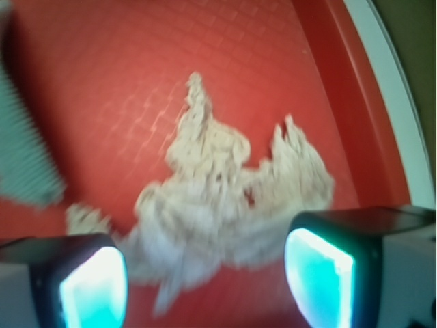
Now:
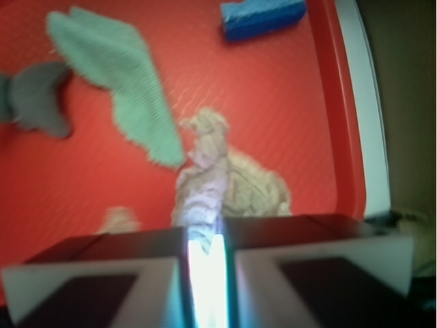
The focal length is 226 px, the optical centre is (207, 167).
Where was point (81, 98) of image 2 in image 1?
out of view
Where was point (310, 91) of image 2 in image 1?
[285, 39]
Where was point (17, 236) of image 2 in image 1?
out of view
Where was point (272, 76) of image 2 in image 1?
[214, 21]
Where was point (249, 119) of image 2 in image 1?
[182, 100]
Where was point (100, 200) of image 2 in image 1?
out of view
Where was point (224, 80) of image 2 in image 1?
[127, 38]
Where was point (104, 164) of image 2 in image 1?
out of view
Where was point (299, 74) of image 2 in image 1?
[261, 13]
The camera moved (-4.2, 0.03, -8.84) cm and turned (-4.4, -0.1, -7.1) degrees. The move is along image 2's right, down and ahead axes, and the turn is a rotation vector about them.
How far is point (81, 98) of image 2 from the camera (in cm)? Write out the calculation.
Same point in image 1: out of view, so can't triangulate
Estimated depth ≈ 17.6 cm
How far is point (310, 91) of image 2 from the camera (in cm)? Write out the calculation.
Same point in image 1: (285, 39)
Lens distortion: too large to triangulate
Estimated depth ≈ 19.0 cm
